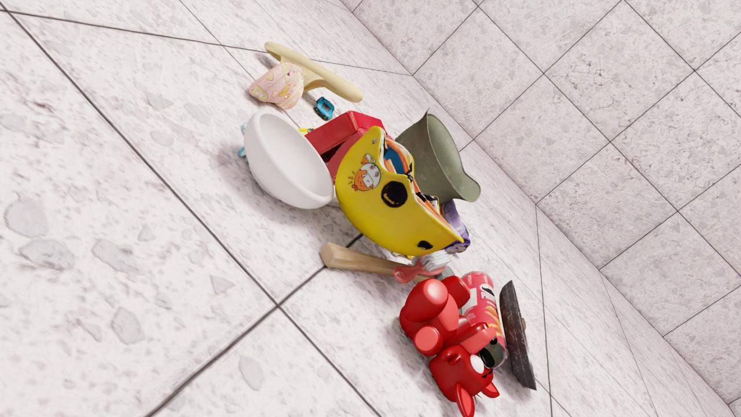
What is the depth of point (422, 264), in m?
0.893
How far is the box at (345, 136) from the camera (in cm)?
107.9
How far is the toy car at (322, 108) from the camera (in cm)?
130.7
